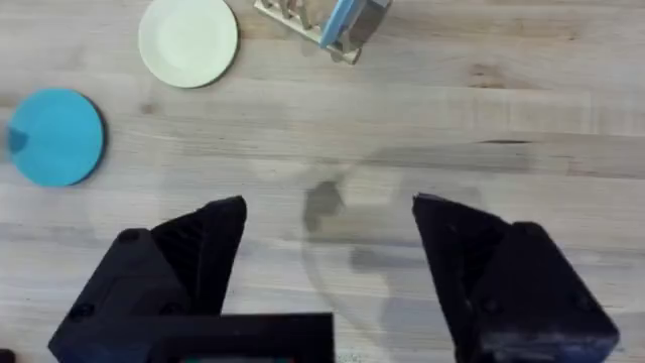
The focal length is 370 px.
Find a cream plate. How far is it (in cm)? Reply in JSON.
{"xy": [186, 26], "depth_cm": 42.3}
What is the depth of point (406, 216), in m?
0.408
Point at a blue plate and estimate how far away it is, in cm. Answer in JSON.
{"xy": [54, 132], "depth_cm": 43.2}
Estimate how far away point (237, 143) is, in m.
0.421
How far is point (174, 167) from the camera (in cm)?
42.6
